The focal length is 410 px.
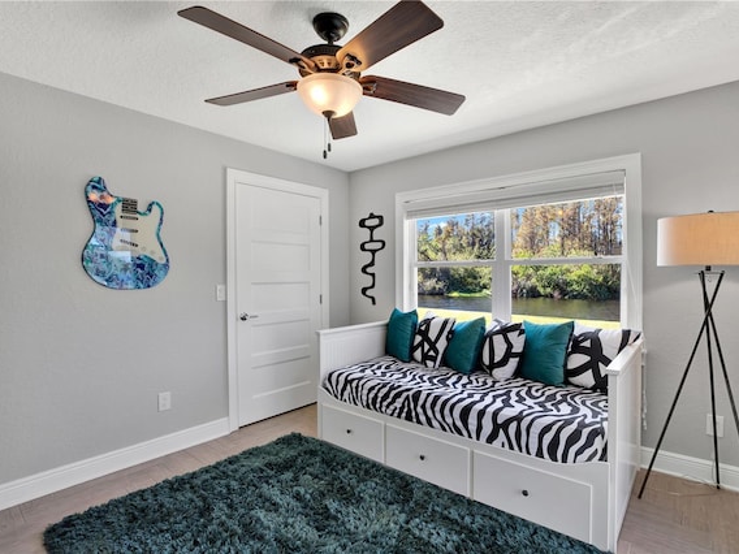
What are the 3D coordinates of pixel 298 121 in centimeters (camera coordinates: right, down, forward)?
(-49, -108, 283)

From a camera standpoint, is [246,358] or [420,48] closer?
[420,48]

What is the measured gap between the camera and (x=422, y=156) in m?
3.61

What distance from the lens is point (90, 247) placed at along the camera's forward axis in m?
2.47

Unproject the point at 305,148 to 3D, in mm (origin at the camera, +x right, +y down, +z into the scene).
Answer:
(-542, -1081, 3427)

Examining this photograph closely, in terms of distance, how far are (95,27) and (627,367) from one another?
9.37 feet

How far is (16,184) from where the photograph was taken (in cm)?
222

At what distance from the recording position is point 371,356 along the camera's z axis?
3.18 meters

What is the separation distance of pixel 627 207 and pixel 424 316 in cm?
170

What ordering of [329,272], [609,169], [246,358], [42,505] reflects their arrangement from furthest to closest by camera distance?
1. [329,272]
2. [246,358]
3. [609,169]
4. [42,505]

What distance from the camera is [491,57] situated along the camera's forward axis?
200 centimetres

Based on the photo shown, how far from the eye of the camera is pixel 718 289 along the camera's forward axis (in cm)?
223

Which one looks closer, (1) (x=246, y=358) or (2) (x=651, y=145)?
(2) (x=651, y=145)

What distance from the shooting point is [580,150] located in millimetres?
2723

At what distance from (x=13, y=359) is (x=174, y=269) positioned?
0.99m

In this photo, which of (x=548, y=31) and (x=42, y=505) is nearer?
(x=548, y=31)

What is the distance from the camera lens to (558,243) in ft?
9.52

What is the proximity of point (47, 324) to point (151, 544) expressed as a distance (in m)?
1.36

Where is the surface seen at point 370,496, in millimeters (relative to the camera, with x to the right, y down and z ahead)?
(4, 1172, 2166)

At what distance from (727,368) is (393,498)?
6.50 ft

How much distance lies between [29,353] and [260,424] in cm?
163

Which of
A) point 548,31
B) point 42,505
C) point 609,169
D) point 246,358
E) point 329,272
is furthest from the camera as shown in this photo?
point 329,272

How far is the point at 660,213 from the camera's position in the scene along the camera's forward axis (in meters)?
2.42
